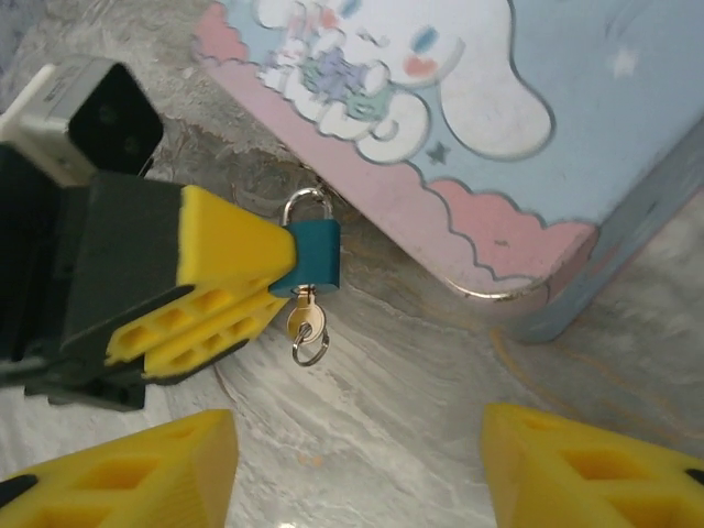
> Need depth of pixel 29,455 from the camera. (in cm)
25.9
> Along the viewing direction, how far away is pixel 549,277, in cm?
8.5
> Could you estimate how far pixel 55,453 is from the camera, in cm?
24.8
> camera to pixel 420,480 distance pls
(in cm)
15.2
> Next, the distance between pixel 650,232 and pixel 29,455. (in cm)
34.2
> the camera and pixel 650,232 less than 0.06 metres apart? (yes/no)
No.
